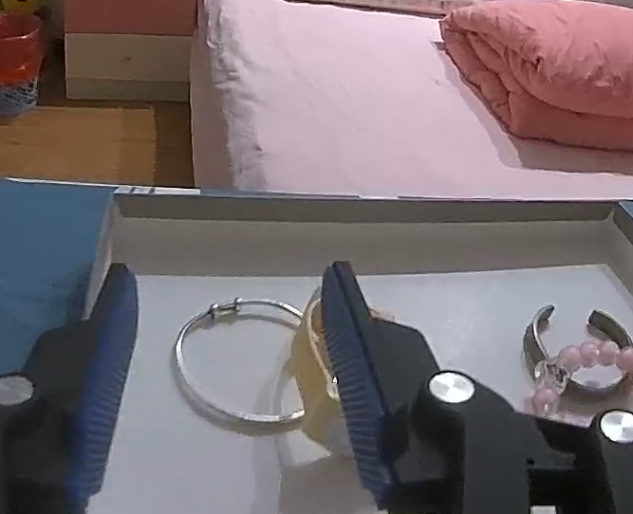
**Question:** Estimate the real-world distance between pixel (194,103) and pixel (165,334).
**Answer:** 136 cm

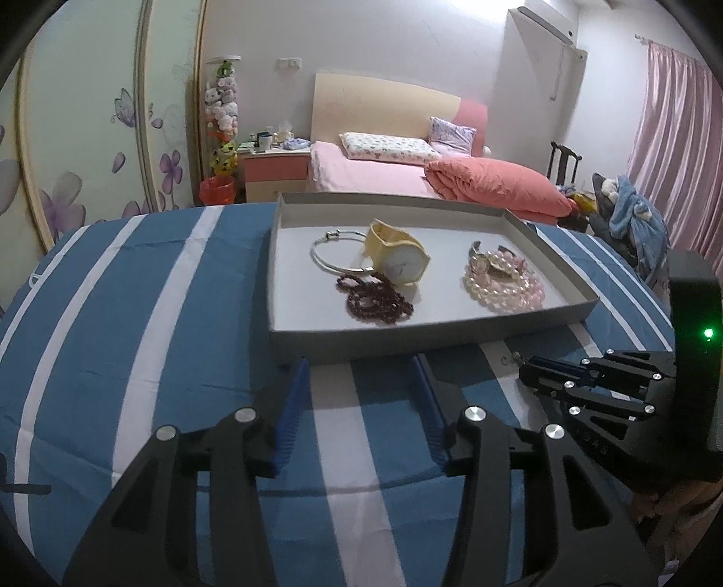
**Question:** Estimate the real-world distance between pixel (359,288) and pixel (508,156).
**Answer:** 272 cm

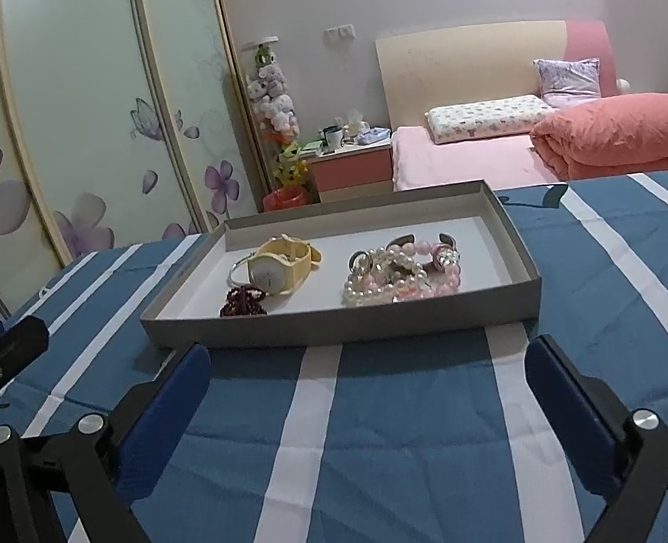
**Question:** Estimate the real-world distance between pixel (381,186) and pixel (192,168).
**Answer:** 96 cm

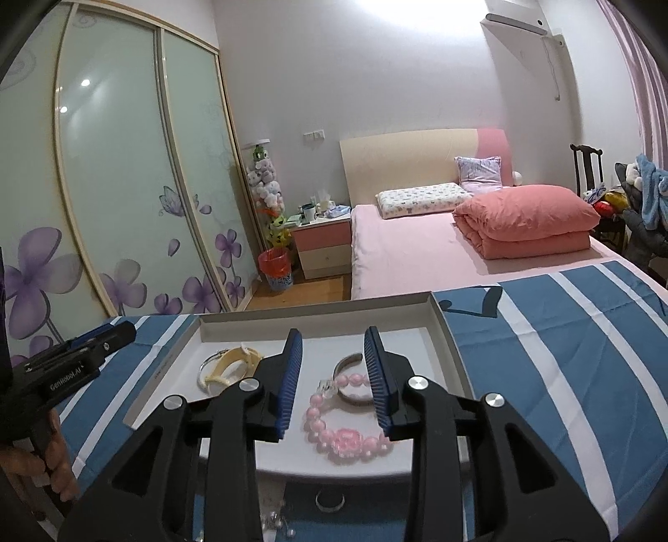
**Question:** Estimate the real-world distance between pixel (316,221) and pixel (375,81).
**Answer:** 123 cm

